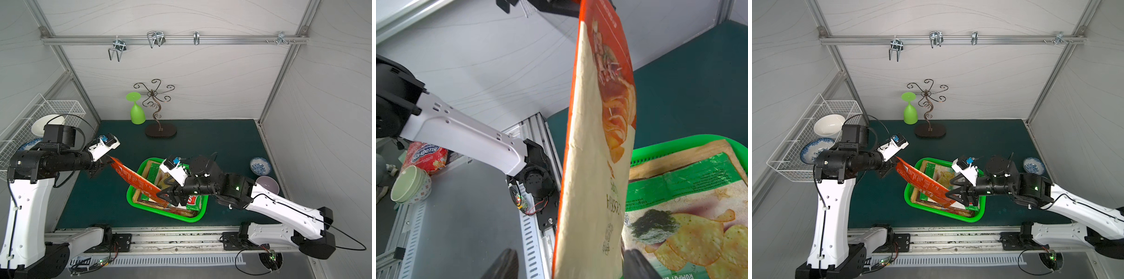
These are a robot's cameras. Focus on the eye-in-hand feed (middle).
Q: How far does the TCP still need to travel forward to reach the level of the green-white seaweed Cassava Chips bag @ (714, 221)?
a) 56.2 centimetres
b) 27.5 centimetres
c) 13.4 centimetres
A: c
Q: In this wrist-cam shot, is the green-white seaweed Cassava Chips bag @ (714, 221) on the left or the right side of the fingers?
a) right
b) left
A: a
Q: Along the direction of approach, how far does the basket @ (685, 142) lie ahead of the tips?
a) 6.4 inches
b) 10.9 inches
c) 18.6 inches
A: b
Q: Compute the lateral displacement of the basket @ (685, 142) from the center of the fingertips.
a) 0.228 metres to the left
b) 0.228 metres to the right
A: b
